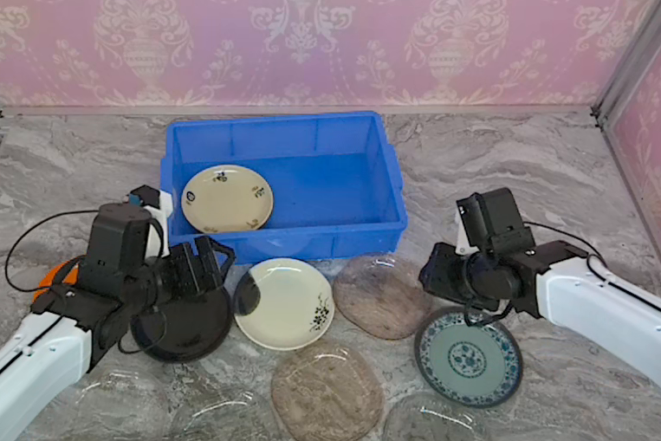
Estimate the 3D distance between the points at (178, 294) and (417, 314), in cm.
38.6
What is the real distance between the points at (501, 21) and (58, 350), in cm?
91.0
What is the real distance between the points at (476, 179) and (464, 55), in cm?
23.0
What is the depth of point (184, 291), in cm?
76.6
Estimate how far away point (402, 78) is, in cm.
121.1
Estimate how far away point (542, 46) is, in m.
1.158
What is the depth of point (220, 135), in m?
1.108
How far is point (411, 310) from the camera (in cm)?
96.7
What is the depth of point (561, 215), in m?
1.085
